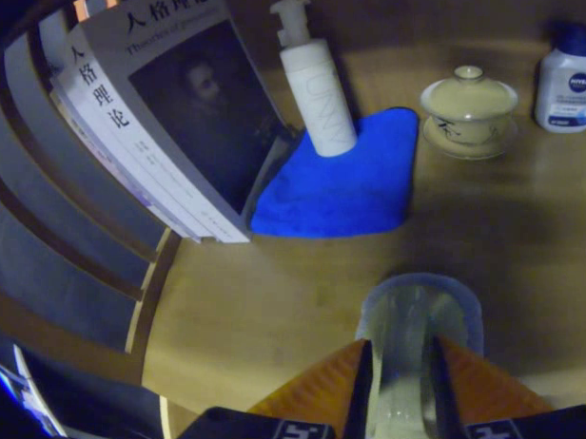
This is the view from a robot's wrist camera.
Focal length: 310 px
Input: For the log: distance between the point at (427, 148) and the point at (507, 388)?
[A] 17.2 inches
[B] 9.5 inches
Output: B
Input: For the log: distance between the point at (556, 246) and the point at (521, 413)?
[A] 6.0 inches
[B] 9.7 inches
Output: A
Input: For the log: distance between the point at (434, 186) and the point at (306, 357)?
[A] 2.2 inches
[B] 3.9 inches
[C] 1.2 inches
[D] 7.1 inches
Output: D
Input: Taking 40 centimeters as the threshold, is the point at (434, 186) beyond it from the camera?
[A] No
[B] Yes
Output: A
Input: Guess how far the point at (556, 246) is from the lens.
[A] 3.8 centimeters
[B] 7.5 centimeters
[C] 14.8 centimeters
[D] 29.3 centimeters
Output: C
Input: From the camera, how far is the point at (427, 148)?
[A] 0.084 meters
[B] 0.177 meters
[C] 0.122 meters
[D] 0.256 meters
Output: D
